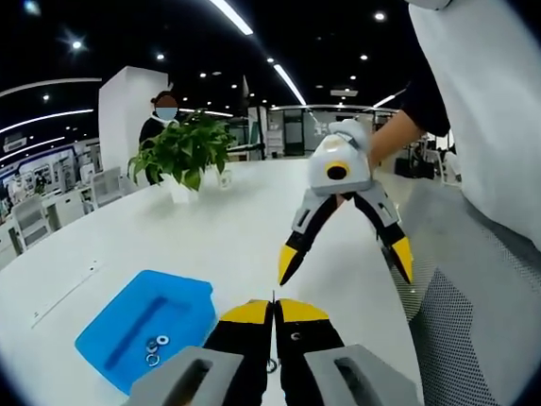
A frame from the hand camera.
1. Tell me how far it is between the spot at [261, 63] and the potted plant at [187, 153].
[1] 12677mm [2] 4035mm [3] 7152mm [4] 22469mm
[2]
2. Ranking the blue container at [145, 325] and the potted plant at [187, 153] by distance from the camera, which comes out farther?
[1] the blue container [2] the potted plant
[2]
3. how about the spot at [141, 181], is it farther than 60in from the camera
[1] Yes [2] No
[1]
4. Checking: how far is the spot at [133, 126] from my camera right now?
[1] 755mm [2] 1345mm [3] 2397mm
[3]
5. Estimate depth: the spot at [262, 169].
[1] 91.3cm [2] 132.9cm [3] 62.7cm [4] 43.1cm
[2]
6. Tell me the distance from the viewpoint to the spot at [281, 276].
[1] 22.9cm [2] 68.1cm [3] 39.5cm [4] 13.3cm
[1]
